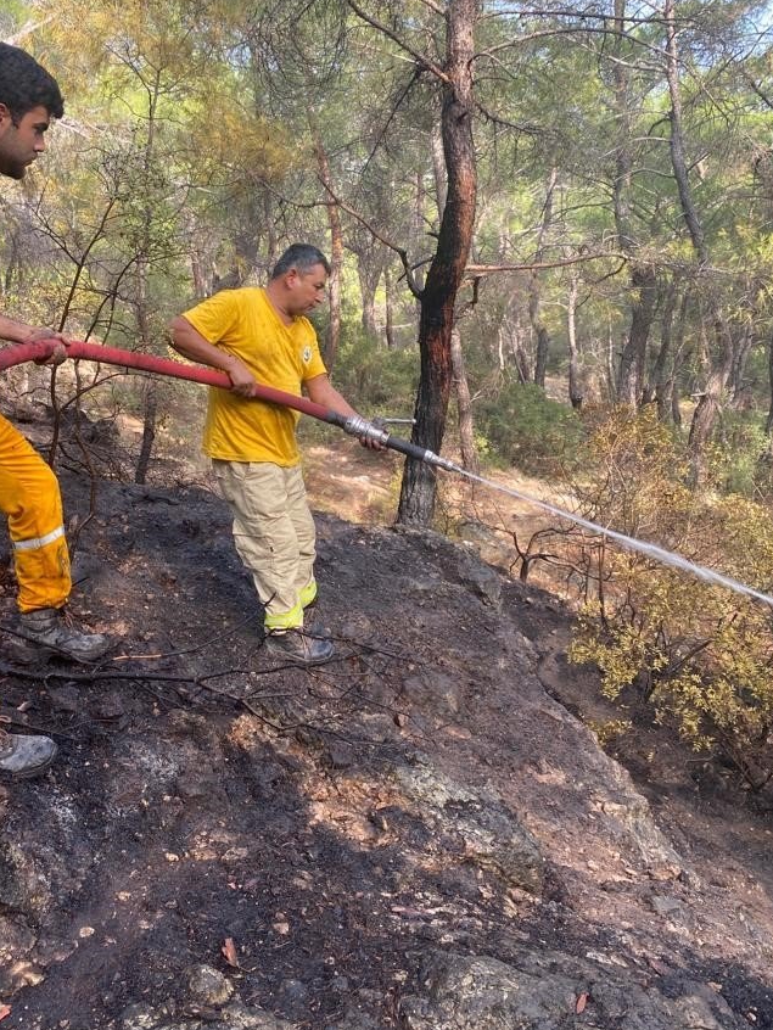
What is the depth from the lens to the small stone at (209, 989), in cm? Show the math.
Edges: (185, 989), (234, 989)
Real size across the line of sight ≈ 11.7 cm
Size in the image = 234 − 185 = 49 px
Focal length ≈ 690 px
Distance = focal length × real size ÷ size in the image = 690 × 11.7 ÷ 49 = 164.8 cm
